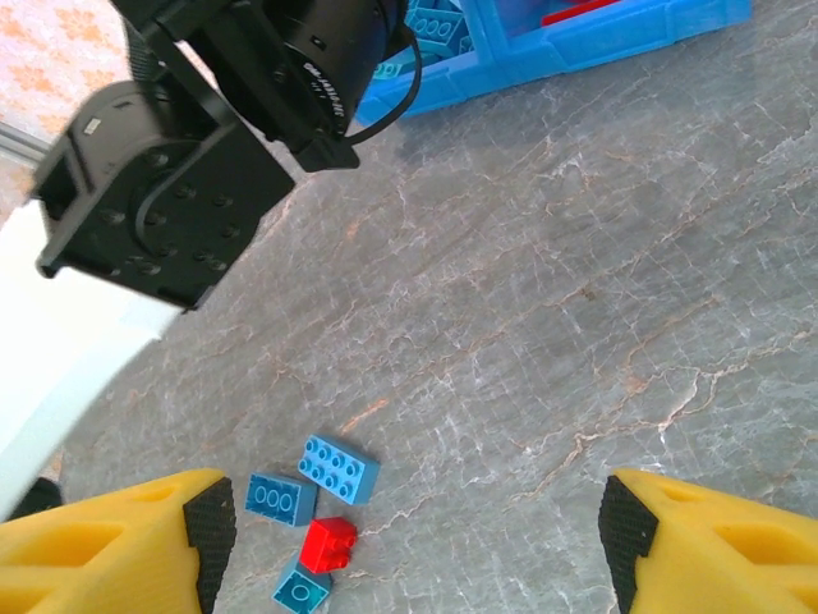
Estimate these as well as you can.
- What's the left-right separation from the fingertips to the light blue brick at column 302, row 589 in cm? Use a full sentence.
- The TCP must translate sideways to align with the light blue brick at column 302, row 589, by 8.6 centimetres to the left.
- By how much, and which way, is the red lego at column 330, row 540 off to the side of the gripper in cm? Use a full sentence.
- In the left-right direction, the red lego at column 330, row 540 is displaced from the claw by 6.1 centimetres to the left.
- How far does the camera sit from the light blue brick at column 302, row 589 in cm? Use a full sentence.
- The distance from the camera to the light blue brick at column 302, row 589 is 37.9 centimetres.
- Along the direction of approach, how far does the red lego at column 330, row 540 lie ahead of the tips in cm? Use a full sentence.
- The fingertips would draw even with the red lego at column 330, row 540 after a forward move of 17.8 centimetres.
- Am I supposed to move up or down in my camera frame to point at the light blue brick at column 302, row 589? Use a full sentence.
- In the gripper's camera frame, the direction toward the light blue brick at column 302, row 589 is down.
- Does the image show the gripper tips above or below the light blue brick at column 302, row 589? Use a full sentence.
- The gripper tips appear above the light blue brick at column 302, row 589 in the image.
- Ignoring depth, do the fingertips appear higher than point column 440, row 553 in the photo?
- Yes.
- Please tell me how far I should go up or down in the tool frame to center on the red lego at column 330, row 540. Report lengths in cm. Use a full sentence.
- Looking through the wrist camera, the vertical separation between the gripper's forward line and the red lego at column 330, row 540 is 23.7 centimetres down.
